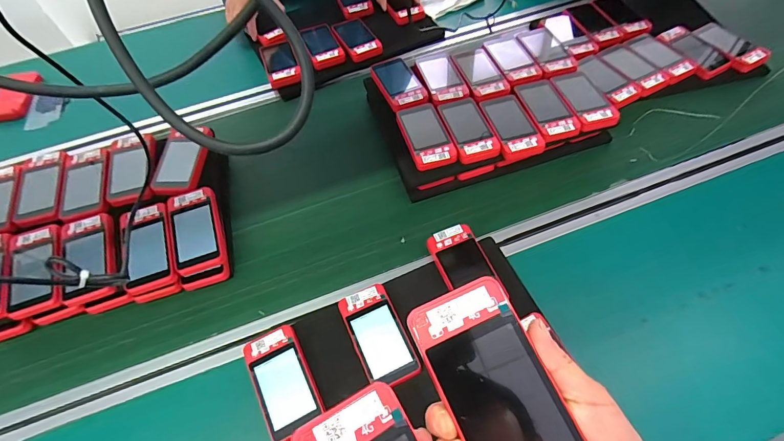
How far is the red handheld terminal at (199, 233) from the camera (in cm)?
55.1
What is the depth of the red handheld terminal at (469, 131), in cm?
61.3
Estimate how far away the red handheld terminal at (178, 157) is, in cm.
60.9
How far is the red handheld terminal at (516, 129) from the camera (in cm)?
61.4
